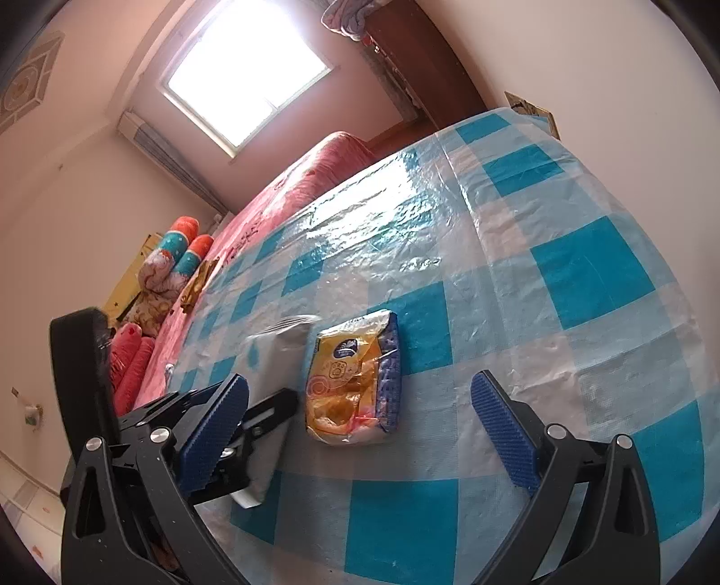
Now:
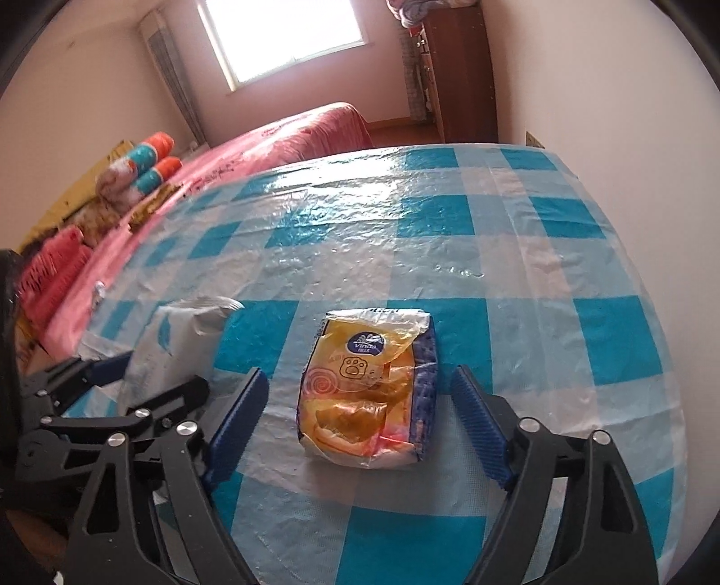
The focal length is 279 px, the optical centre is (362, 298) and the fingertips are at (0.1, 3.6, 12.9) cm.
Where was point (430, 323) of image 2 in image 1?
[391, 318]
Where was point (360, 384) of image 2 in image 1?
[342, 380]
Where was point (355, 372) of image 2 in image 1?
[339, 372]
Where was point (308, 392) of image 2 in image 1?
[309, 395]
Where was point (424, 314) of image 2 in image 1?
[386, 312]
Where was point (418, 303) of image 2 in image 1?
[388, 303]
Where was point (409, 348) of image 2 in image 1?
[375, 343]
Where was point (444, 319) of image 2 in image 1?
[409, 310]
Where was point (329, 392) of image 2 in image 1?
[323, 392]
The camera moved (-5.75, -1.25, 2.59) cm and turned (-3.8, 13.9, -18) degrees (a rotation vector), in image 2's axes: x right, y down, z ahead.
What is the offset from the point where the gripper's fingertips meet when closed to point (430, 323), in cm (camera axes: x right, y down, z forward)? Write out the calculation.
In image 1: (391, 318)
Lens distortion: small
With the camera's turn undone = (391, 318) rotated by (3.8, -13.9, 18) degrees = (319, 297)
Shift in x = 319 - 430 = -111 px
Pixels from centre = 319 - 362 = -43 px
Depth = (focal length × move right - pixels from centre × move ahead) / shift = (279 × (-5.75) - (-43) × 2.59) / (-111) = (-1604.25 - (-111.37)) / (-111) = -1492.88 / (-111) = 13.4 cm
Right of the camera ≈ 3.4 cm
Down from the camera ≈ 1.3 cm
Offset = (right, down, depth) - fingertips = (3.4, 1.3, 13.4) - (0.1, 3.6, 12.9) = (3.3, -2.3, 0.5) cm
Between the fingers? no
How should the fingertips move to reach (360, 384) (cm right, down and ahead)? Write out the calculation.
In image 1: (342, 380)
Lens distortion: small
With the camera's turn undone = (342, 380) rotated by (3.8, -13.9, 18) degrees = (250, 343)
Shift in x = 250 - 360 = -110 px
Pixels from centre = 250 - 362 = -112 px
Depth = (focal length × move right - pixels from centre × move ahead) / shift = (279 × (-5.75) - (-112) × 2.59) / (-110) = (-1604.25 - (-290.08)) / (-110) = -1314.17 / (-110) = 11.9 cm
Right of the camera = (x - centre x) × depth / focal length = (360 - 362) × 11.9 / 279 = -0.1 cm
Down from the camera = (y - centre y) × depth / focal length = (384 - 298) × 11.9 / 279 = 3.7 cm
Offset = (right, down, depth) - fingertips = (-0.1, 3.7, 11.9) - (0.1, 3.6, 12.9) = (-0.2, 0.1, -1.0) cm
Between the fingers? yes
